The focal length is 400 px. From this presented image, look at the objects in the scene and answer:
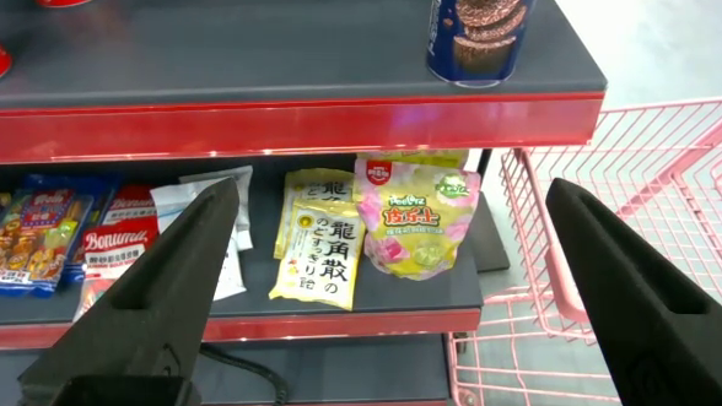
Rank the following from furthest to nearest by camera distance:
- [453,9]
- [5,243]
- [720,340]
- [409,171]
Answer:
[5,243] > [409,171] > [453,9] > [720,340]

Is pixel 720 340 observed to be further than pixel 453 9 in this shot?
No

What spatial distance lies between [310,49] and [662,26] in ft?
8.09

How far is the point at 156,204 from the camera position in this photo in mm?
682

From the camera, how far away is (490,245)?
1.22m

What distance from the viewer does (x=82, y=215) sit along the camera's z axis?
2.304 feet

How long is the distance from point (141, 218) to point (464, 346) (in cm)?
77.6

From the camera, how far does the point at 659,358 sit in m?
0.08

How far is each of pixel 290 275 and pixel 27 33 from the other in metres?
0.43

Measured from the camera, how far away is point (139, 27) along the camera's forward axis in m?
0.36

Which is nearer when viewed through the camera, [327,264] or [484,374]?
[327,264]

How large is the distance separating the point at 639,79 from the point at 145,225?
2.08 metres

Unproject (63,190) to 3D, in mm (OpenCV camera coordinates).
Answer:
(-546, -22, 729)

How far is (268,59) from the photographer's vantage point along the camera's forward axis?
1.042 ft

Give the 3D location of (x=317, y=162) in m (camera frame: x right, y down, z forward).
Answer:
(-0.086, -0.077, 0.776)

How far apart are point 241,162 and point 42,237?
1.154ft

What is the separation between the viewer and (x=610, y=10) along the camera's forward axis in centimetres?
215.1

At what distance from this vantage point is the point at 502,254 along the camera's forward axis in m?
1.20

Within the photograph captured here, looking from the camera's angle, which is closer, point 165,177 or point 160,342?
point 160,342

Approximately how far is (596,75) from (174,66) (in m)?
0.32

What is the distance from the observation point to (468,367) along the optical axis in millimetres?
940

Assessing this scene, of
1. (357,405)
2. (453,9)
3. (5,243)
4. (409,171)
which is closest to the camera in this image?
(453,9)

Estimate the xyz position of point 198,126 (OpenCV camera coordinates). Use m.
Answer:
(-0.121, -0.056, 0.297)
